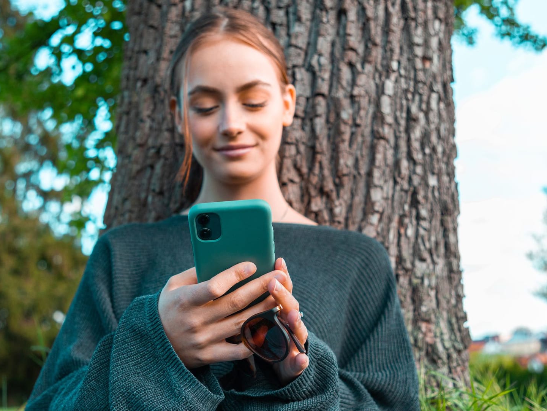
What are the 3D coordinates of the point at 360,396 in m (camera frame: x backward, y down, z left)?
(-1.68, 0.56, -0.26)

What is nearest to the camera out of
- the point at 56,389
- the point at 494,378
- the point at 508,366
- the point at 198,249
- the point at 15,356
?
the point at 198,249

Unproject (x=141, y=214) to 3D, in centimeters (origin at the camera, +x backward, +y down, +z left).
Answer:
(-269, 4, 64)

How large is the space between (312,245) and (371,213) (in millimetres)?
556

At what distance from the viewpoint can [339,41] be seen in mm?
2613

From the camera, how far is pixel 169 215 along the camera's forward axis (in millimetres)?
2625

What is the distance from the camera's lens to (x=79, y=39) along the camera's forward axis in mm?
4795

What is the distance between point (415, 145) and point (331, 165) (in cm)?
41

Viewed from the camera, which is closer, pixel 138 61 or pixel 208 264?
pixel 208 264

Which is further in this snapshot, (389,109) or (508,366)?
(508,366)

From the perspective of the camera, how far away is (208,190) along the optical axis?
2.17 metres

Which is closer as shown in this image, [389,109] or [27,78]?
[389,109]

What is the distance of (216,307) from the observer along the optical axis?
1298 mm

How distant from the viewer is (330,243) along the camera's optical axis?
204 centimetres

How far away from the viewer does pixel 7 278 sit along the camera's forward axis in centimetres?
2120

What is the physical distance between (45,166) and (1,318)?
6.26m

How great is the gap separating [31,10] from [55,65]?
1.30 metres

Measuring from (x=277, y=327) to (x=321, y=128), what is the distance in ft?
4.53

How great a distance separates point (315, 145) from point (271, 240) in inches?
50.3

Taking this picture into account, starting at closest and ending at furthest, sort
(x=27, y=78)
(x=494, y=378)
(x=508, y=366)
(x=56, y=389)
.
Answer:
(x=56, y=389) < (x=494, y=378) < (x=27, y=78) < (x=508, y=366)

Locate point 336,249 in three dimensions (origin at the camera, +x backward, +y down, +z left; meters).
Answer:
(-2.02, 0.16, -0.22)

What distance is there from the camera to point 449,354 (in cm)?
251

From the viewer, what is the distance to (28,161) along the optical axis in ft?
74.7
